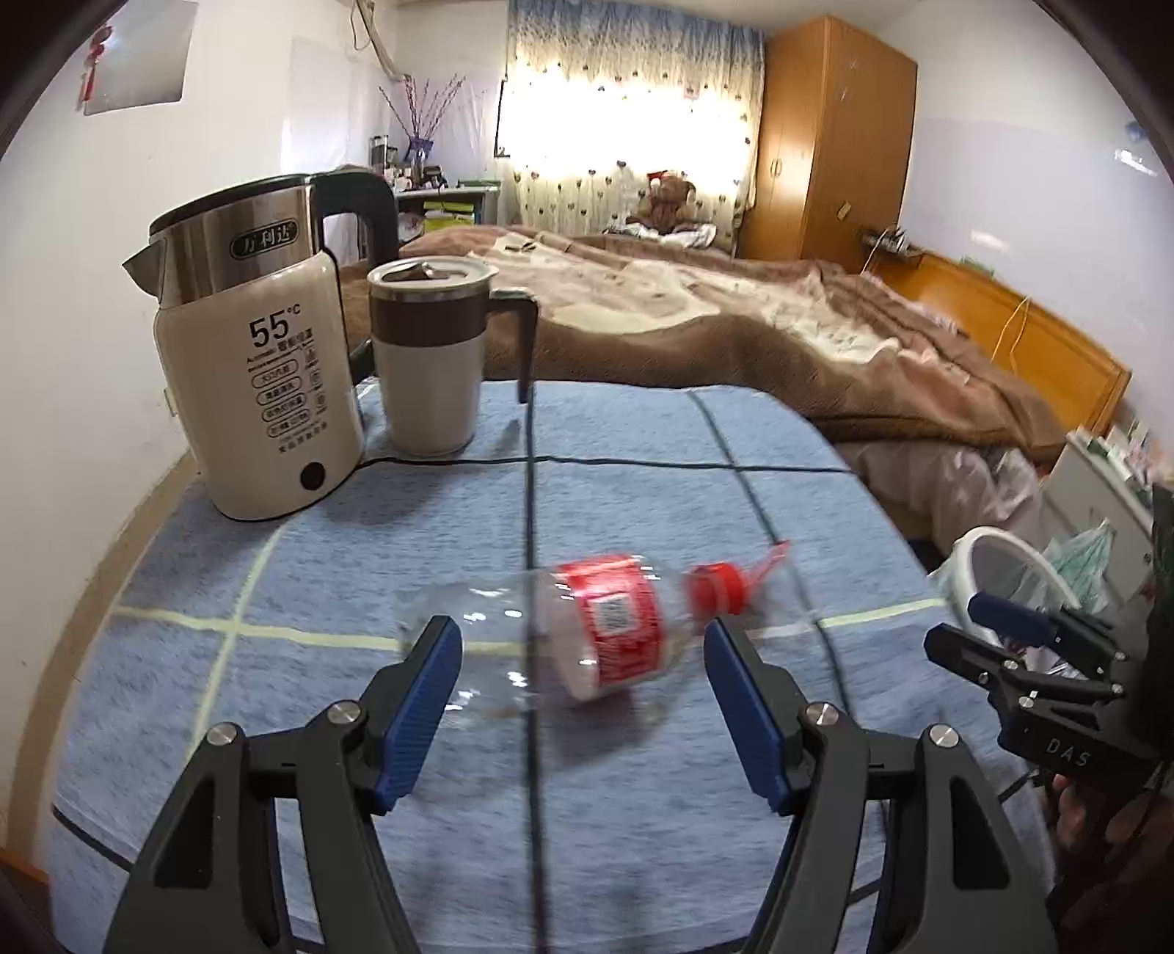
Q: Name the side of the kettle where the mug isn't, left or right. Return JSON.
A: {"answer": "left"}
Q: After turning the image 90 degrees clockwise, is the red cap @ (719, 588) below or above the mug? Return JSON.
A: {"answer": "below"}
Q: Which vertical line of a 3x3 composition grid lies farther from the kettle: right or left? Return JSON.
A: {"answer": "right"}
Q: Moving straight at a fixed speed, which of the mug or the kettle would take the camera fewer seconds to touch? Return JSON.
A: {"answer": "the kettle"}
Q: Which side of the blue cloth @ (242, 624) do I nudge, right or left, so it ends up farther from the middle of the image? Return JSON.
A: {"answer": "right"}
